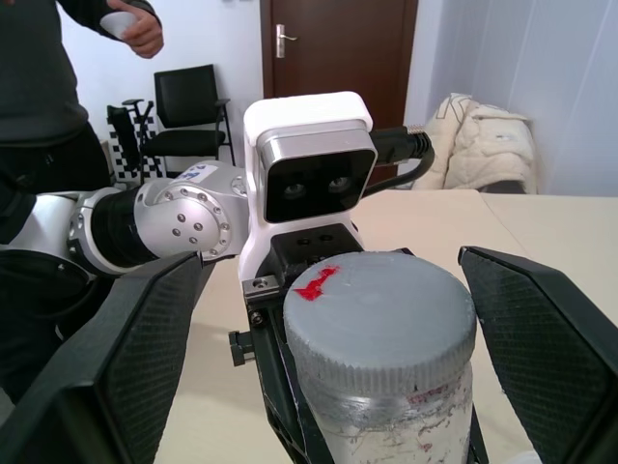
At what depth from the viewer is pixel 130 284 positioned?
7.3 cm

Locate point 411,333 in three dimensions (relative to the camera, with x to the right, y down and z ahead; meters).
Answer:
(0.023, 0.023, 0.080)

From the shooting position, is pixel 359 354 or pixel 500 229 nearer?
pixel 359 354

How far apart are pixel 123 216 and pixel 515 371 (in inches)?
9.24

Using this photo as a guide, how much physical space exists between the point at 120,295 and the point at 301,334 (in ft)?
0.121

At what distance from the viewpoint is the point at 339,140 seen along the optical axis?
12.5 centimetres

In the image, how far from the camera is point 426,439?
3.17 inches

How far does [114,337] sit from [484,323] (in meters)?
0.079

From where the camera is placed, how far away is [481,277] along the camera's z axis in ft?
0.301

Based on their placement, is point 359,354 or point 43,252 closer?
point 359,354

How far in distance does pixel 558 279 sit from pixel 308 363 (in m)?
0.052

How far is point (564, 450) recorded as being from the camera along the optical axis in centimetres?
6.6

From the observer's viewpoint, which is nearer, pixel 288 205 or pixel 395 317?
pixel 395 317

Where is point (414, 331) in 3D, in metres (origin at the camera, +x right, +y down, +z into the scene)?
(0.024, 0.022, 0.080)

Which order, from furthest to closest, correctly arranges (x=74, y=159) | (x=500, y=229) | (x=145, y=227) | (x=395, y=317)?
(x=74, y=159) > (x=500, y=229) > (x=145, y=227) > (x=395, y=317)

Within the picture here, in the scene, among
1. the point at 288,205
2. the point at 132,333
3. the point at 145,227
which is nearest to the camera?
the point at 132,333

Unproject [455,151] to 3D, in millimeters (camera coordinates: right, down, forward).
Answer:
(433, -212, 1078)

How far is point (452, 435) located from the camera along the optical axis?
0.276ft

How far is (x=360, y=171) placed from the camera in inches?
5.45

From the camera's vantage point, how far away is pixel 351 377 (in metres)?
0.075

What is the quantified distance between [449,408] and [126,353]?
0.213 ft

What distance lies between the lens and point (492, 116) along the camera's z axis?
101.4cm
